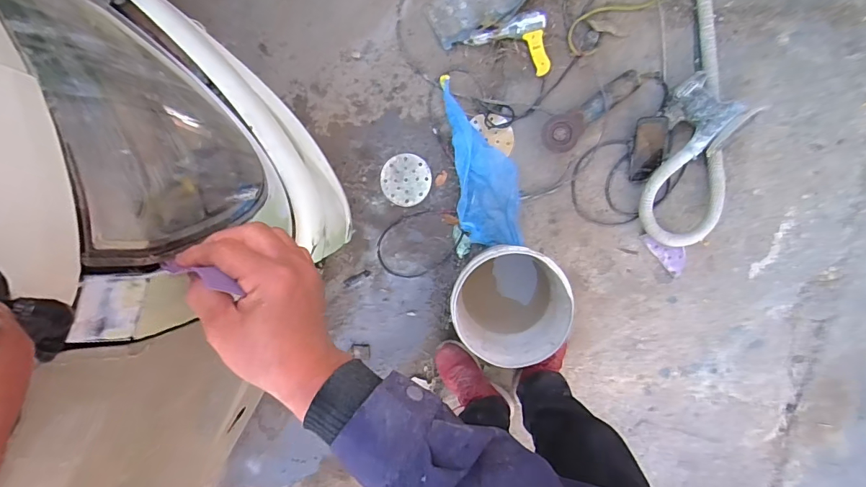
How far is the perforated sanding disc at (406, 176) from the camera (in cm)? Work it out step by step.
Edge pixels: (406, 153), (406, 207)
Actual size ≈ 15.0 cm
Size in pixels = 207 − 153 = 54 px
Focal length ≈ 430 px
Distance = focal length × actual size / size in pixels = 430 × 15.0 / 54 = 119.4 cm
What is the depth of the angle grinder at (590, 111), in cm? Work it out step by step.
Edge pixels: (545, 147), (631, 69)
Actual size ≈ 28.5 cm
Size in pixels = √((631 − 545)² + (147 − 69)²) = 116 px
Distance = focal length × actual size / size in pixels = 430 × 28.5 / 116 = 105.6 cm
